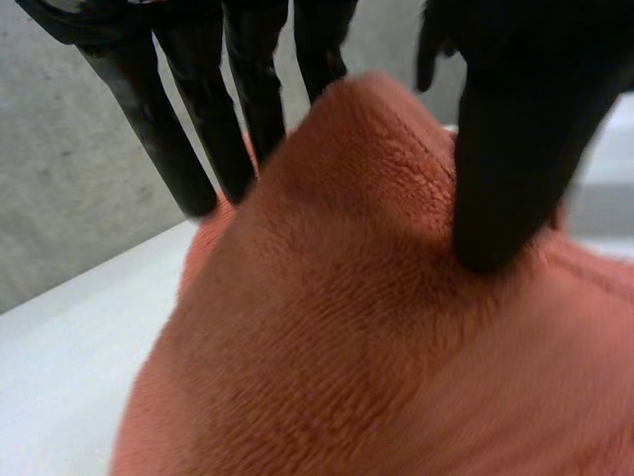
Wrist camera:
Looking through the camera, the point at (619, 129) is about 447mm away.
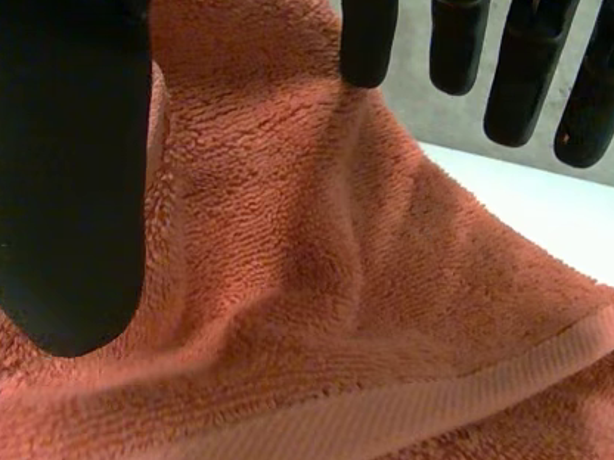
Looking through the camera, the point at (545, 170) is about 553mm away.
